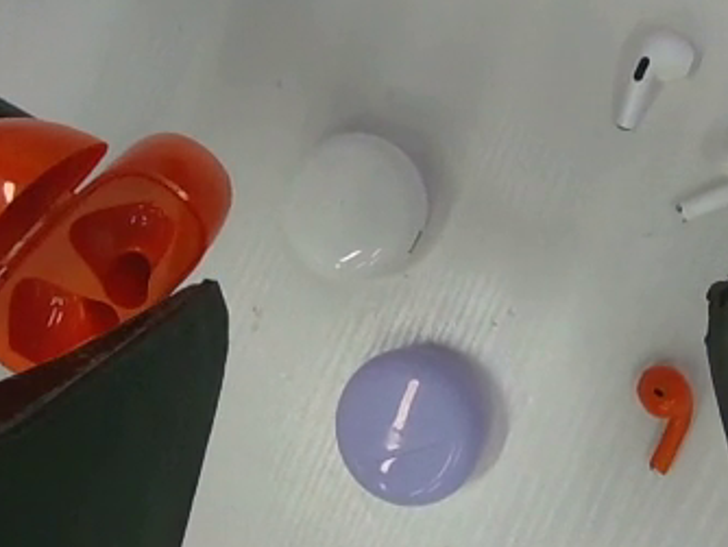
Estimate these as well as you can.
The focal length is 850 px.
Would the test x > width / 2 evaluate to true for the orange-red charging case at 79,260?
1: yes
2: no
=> 2: no
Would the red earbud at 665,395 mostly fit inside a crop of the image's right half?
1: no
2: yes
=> 2: yes
